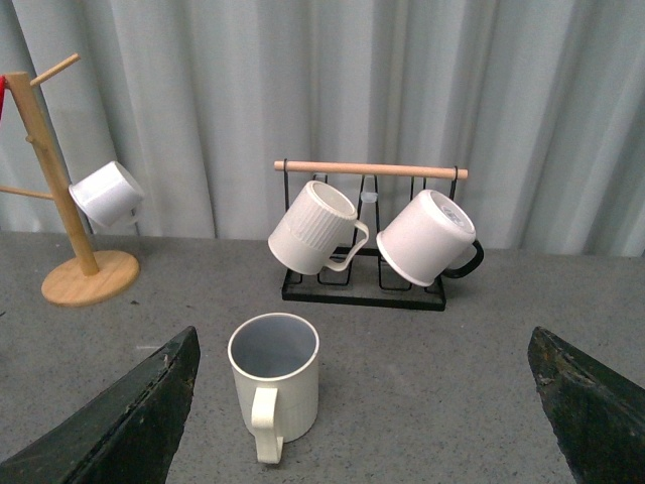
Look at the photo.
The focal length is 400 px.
<question>Give me the direct distance from the cup at column 275, row 388 to the spot at pixel column 57, row 267.</question>
<answer>18.8 in</answer>
<question>Let me know the depth of the spot at pixel column 438, row 113.</question>
<answer>23.2 in</answer>
<question>How far away does the cup at column 275, row 388 sit from the point where this was shot?</question>
<answer>13.1 in</answer>
<question>Tell me the distance from the viewpoint to the spot at pixel column 57, row 267.</question>
<answer>24.3 in</answer>
